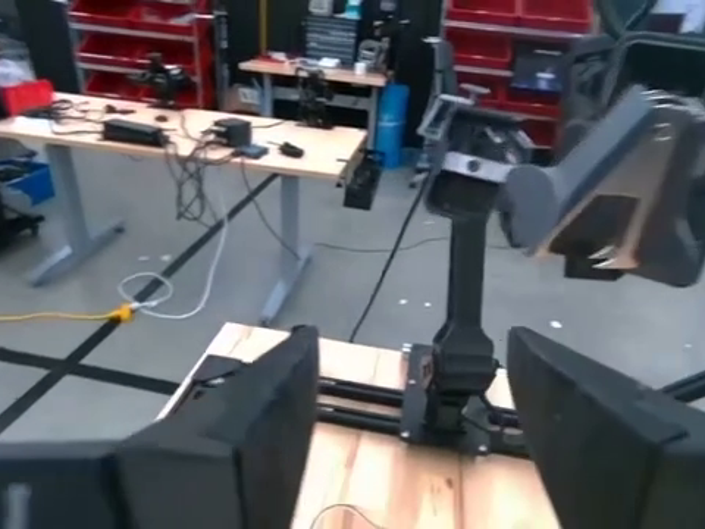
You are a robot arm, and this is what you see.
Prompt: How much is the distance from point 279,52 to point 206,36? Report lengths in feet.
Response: 2.1

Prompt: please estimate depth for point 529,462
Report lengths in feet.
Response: 2.1

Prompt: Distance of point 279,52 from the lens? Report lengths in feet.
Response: 14.3

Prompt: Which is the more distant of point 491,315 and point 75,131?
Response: point 491,315

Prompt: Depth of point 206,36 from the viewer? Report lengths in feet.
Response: 14.0

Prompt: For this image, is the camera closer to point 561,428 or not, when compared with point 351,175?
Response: Yep.

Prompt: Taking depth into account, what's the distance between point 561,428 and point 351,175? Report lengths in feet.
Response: 6.5

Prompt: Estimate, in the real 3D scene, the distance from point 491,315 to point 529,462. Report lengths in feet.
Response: 5.8

